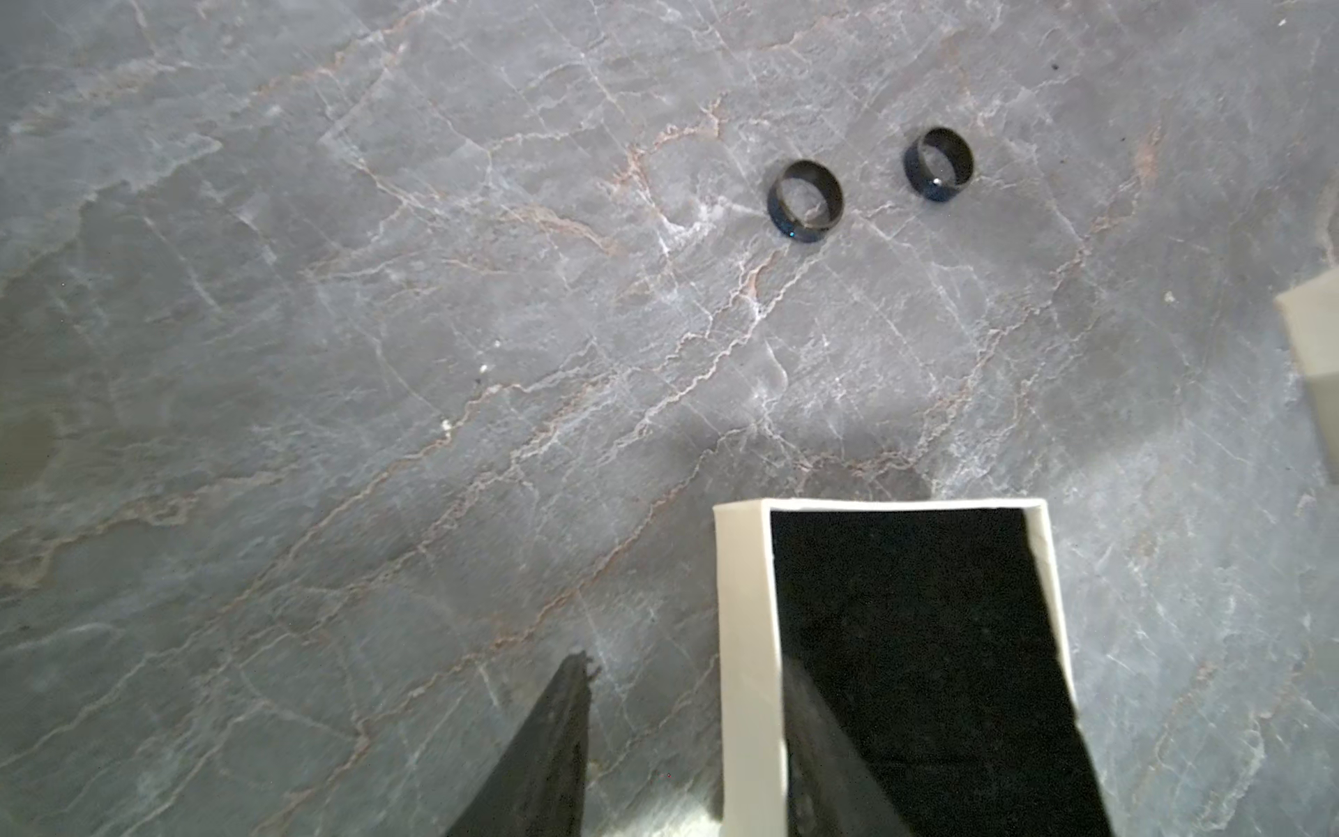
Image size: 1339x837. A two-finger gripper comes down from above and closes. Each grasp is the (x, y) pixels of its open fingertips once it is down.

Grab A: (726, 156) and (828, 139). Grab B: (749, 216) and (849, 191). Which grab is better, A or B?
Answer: B

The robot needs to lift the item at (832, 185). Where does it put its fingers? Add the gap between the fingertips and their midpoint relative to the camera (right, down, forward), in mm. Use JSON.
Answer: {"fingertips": [[747, 153], [856, 257]], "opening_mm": 45, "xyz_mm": [38, -60, 145]}

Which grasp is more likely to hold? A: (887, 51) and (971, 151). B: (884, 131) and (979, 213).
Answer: B

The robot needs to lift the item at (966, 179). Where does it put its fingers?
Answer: [[894, 114], [977, 220]]

